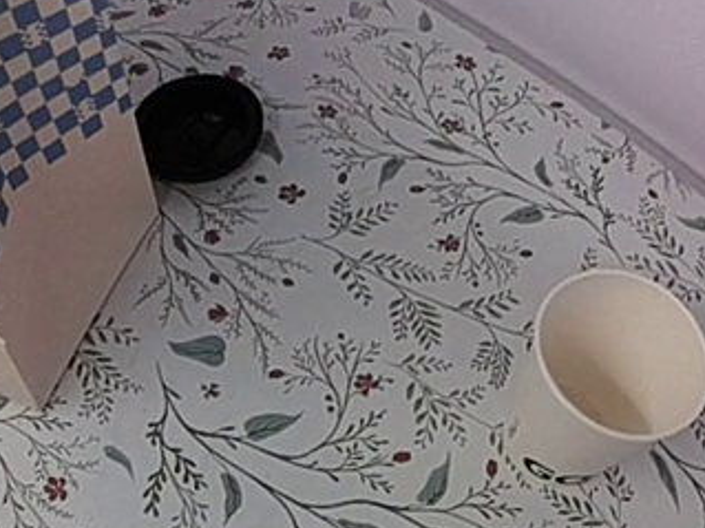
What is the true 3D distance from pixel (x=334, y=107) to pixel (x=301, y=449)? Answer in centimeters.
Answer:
about 25.9 cm
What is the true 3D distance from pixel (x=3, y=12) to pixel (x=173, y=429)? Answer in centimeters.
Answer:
about 23.2 cm
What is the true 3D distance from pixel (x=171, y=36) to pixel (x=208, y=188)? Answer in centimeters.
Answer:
about 16.6 cm
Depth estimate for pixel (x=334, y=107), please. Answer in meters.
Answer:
about 0.541 m
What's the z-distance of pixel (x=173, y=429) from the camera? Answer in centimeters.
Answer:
about 39.6 cm
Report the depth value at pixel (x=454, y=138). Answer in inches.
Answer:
about 21.1 in
